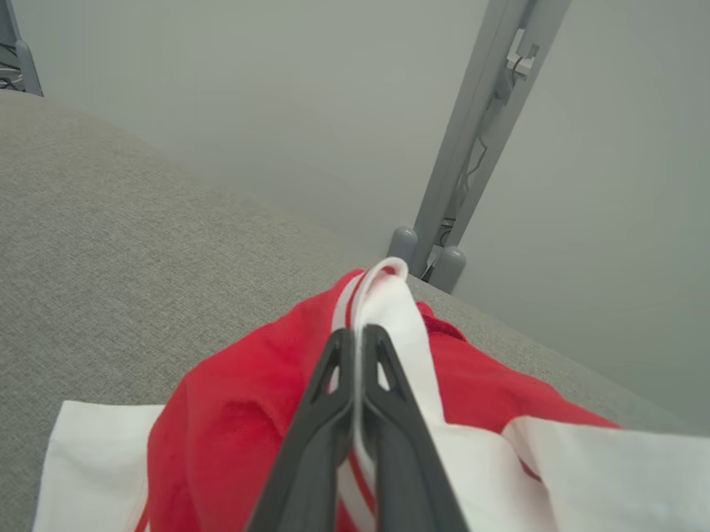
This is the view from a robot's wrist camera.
Along the viewing direction, how far away is the garment at <220, 436> (centimetres)?

12.4

For this image, determine the depth of pixel <434, 65>. Answer in centimetres.

47.3

From where this photo was taken, how far away is pixel <316, 19> (centimetres)?

51.3

Tell me how far into the scene pixel <276, 54> sits, measured from the camera. Answer in centimetres.

56.7

Range to pixel <54, 450> (centimetres)?

16.3

Guess how far pixel <611, 12> is from the lens. Answer in centimetres.

37.6

Range to pixel <607, 226> (centimetres)?

46.7

Where along the depth axis is pixel <167, 471>, counting from the camera (centimetres)?

14.0

